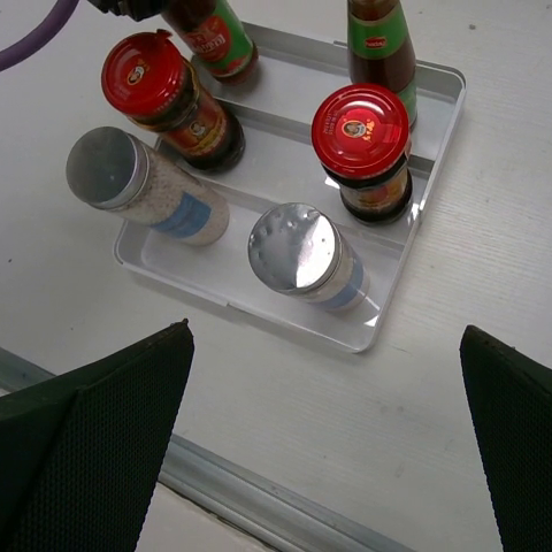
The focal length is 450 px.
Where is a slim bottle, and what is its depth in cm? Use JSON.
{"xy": [381, 45], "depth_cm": 30.3}
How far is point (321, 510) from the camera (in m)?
0.403
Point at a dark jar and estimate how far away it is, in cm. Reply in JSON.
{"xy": [148, 81], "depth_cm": 33.3}
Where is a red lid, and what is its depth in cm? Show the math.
Position in the image: (360, 132)
Opposite edges: (312, 131), (408, 131)
Apparent span = 408 - 312 = 96 px
Actual span ≈ 6.5 cm
Depth = focal length × actual span / apparent span = 450 × 6.5 / 96 = 30.5 cm
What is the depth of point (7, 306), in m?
0.496
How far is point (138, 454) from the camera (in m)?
0.110
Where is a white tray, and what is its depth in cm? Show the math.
Position in the image: (278, 169)
Opposite edges: (239, 308), (341, 43)
Apparent span = √((341 - 239)² + (308 - 43)²) = 284 px
Actual span ≈ 27.1 cm
Depth = focal length × actual span / apparent span = 450 × 27.1 / 284 = 42.9 cm
